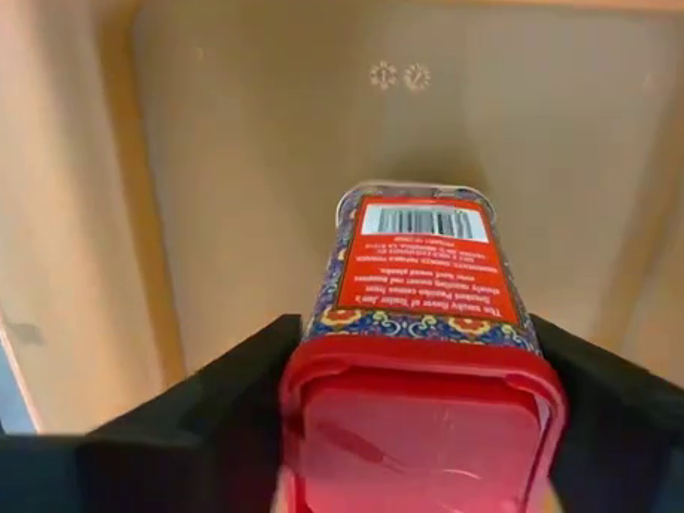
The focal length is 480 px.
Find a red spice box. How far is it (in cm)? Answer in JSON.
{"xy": [423, 395], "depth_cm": 7.6}
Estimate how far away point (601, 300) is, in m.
0.158
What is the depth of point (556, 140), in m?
0.135
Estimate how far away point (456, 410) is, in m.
0.076
